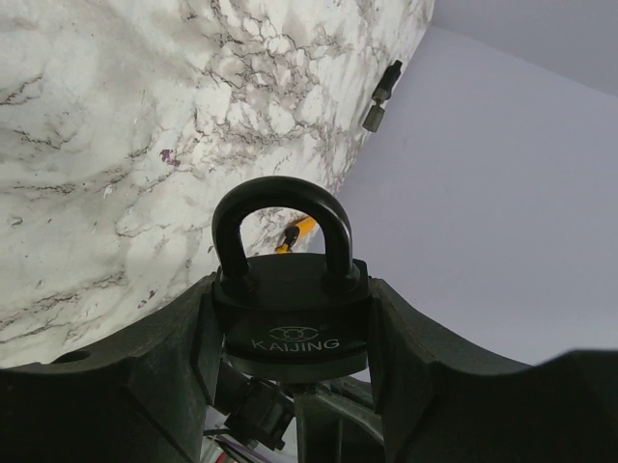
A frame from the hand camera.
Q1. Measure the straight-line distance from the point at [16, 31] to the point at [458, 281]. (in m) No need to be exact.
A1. 0.79 m

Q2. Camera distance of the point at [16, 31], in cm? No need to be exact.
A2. 14 cm

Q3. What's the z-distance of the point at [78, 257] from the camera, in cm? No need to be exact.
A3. 23 cm

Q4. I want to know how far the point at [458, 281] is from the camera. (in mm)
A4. 792 mm

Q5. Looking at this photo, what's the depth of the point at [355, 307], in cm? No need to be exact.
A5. 12 cm

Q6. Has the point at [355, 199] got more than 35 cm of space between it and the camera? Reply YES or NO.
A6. YES

